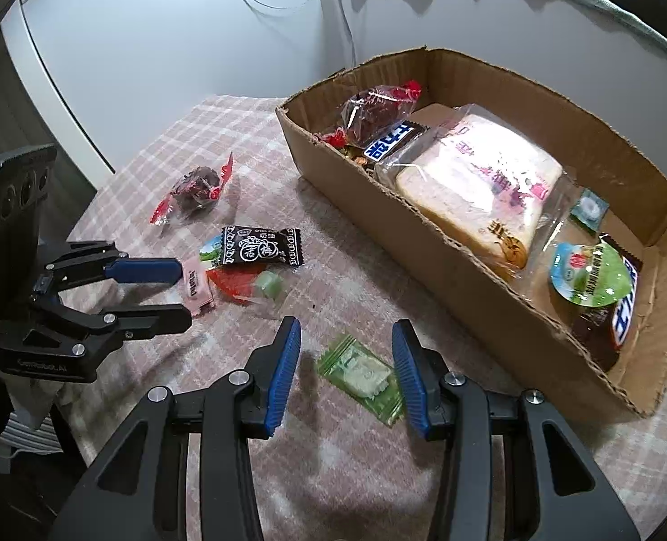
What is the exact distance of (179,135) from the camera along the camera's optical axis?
31.2cm

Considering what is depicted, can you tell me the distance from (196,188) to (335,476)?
213 mm

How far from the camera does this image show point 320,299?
0.15m

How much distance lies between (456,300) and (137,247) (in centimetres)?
26.0

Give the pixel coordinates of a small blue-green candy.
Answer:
(589, 207)

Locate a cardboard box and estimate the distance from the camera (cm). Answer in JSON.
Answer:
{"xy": [477, 281], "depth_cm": 8.5}

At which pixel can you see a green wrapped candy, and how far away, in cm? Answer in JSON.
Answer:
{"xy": [362, 373], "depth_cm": 12.8}

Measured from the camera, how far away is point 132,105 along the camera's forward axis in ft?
0.95

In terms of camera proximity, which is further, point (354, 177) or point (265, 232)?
point (265, 232)

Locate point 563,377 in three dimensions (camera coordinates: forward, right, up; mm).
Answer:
(68, 82, -40)

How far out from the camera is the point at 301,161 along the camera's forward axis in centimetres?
17.6

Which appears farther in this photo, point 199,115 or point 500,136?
point 199,115

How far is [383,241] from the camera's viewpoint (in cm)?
15.0

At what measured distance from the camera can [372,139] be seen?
167 millimetres

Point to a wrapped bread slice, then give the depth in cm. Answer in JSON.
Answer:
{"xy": [477, 182], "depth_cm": 12.4}

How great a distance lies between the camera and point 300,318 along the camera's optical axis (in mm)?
152

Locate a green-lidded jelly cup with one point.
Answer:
[588, 272]

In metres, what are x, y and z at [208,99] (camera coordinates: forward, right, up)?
(0.352, -0.205, 0.272)

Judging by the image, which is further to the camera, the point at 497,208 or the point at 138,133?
the point at 138,133

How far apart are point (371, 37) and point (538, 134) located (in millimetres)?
576

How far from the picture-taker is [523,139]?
0.14 meters
